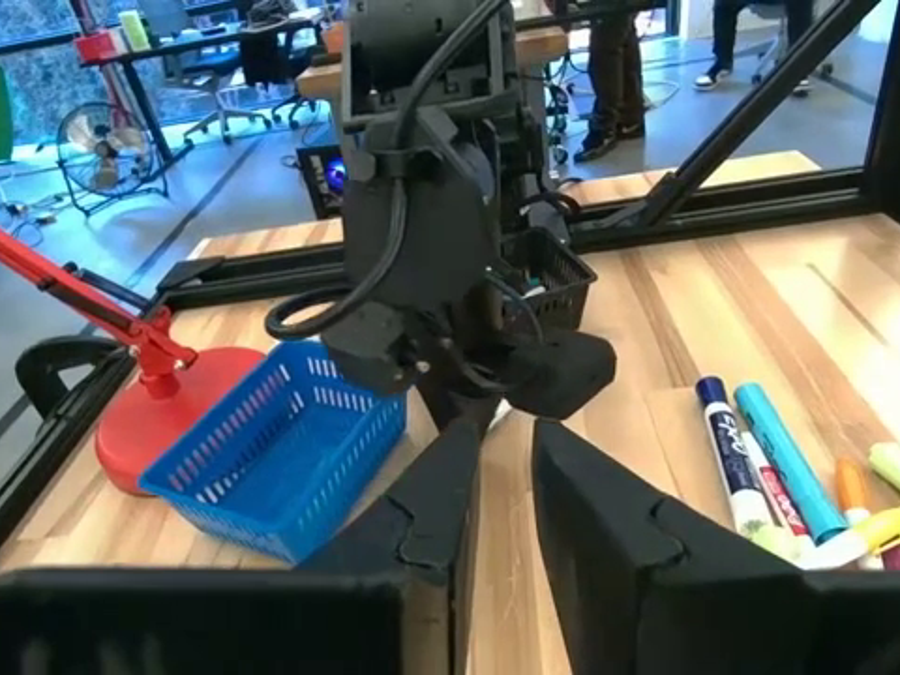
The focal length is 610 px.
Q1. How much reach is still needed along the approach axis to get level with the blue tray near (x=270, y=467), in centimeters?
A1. 27.1 centimeters in the pointing direction.

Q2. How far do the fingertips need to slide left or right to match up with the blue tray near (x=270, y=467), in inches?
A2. Around 5.4 inches left.

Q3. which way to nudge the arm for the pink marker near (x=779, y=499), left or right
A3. The answer is right.

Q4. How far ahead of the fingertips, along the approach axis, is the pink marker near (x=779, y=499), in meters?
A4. I'd say 0.180 meters.

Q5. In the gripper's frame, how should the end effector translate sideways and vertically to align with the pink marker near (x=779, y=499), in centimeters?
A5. The gripper should go 16.4 centimeters right and 13.4 centimeters down.

